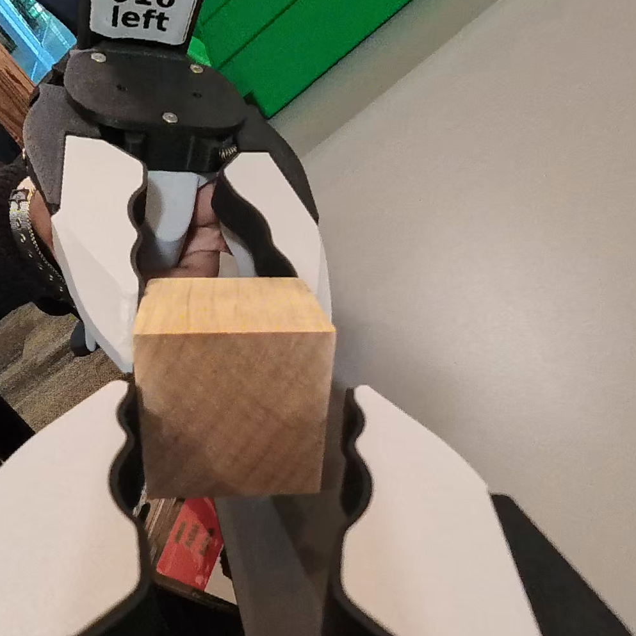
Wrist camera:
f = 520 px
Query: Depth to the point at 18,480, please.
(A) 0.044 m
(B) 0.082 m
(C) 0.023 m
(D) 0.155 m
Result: B
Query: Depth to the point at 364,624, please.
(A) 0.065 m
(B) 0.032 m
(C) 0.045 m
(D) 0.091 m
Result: A
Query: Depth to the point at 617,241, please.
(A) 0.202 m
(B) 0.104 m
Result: A
